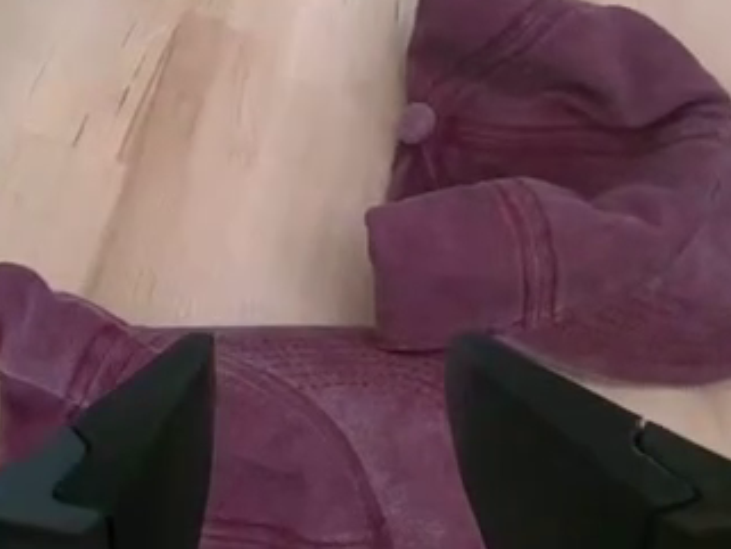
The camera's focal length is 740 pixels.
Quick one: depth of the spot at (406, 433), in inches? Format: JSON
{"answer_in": 9}

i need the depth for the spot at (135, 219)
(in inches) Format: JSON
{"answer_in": 10}

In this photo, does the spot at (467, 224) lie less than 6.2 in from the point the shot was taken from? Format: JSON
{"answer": false}

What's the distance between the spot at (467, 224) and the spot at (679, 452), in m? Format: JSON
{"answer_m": 0.17}

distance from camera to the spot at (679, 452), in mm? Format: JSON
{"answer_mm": 73}

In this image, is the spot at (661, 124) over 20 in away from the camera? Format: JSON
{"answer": false}

